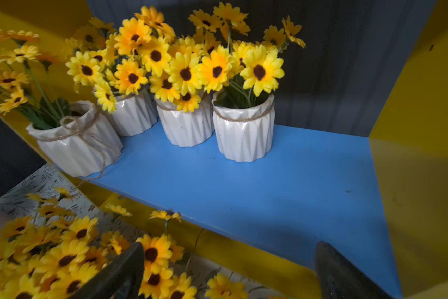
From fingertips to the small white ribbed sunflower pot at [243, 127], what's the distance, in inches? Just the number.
6.2

